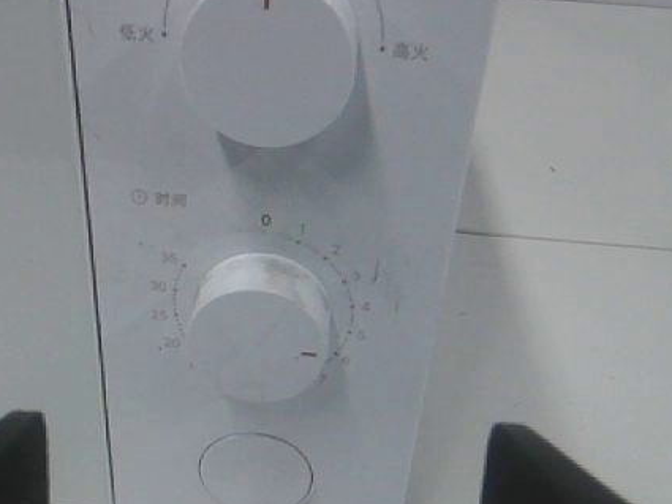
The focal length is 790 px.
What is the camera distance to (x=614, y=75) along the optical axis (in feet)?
2.33

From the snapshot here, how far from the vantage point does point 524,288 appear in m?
0.42

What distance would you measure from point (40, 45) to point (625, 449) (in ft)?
0.87

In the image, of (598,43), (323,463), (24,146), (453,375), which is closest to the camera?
(24,146)

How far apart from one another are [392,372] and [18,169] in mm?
112

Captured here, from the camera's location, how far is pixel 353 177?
0.19 metres

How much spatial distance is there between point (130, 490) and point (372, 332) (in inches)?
3.92

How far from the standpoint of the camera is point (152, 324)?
21.2 centimetres

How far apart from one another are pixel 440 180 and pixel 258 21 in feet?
0.20

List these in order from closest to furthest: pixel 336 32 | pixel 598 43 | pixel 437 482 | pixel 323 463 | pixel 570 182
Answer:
pixel 336 32
pixel 323 463
pixel 437 482
pixel 570 182
pixel 598 43

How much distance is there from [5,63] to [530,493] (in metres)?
0.14

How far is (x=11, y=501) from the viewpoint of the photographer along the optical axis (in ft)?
0.31

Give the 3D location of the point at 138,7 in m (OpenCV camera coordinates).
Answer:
(-0.042, -0.052, 0.168)

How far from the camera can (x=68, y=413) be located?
0.757ft

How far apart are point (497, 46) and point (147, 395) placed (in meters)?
0.62

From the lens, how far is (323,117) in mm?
165

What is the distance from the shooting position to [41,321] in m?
0.21

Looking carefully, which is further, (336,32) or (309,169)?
(309,169)

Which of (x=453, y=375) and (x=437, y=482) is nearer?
(x=437, y=482)

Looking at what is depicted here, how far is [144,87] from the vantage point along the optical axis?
0.18 m

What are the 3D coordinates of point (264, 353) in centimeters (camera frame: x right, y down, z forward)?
(-1.8, 2.5, 19.7)

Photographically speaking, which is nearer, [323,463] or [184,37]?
[184,37]

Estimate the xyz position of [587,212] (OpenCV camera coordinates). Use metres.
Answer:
(0.150, -0.023, 0.490)
